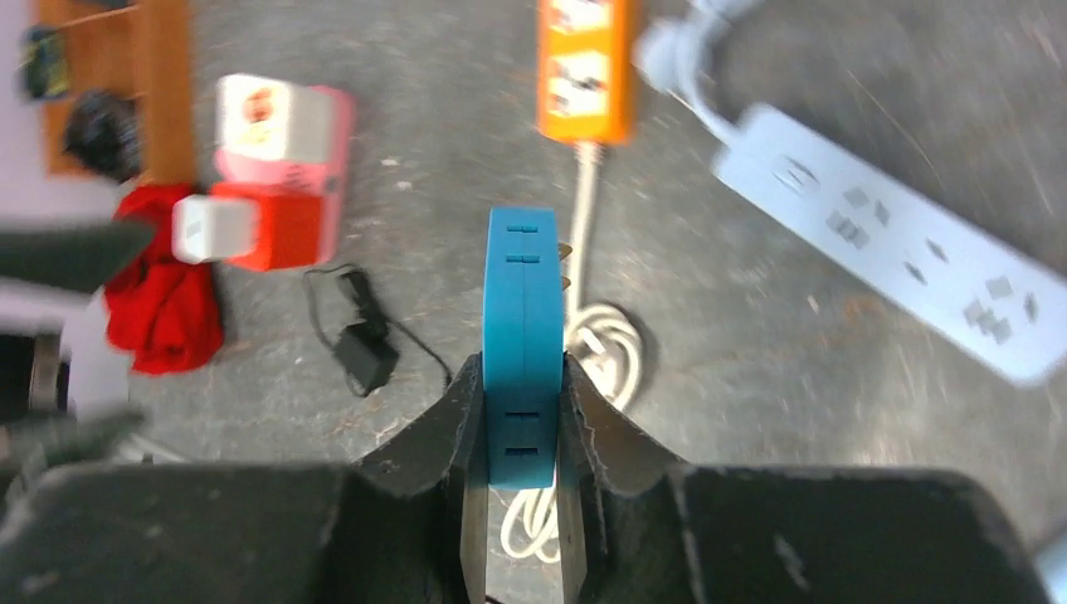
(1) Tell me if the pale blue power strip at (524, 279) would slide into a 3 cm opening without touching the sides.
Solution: yep
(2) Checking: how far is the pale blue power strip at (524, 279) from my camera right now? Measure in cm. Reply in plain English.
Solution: 11.8 cm, roughly.
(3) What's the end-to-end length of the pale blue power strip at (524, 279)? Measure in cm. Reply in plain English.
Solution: close to 6.8 cm
